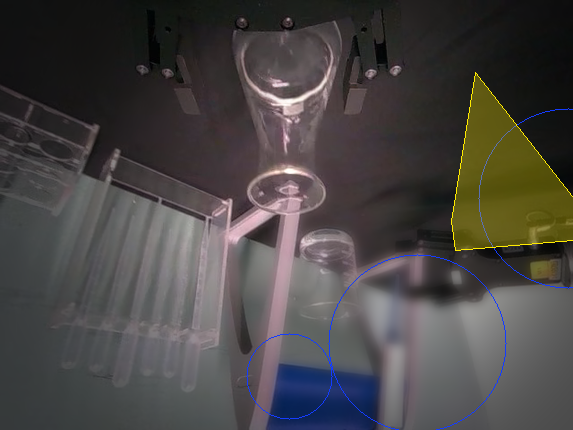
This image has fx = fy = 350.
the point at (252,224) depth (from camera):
500 millimetres.
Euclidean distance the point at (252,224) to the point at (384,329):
407 millimetres.
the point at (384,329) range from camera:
731 millimetres.
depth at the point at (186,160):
403 millimetres.
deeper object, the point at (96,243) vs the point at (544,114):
The point at (96,243).
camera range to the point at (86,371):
350 millimetres.
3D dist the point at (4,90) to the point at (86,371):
277 millimetres.
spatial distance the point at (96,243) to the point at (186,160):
142 millimetres.
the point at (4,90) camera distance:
319 millimetres.
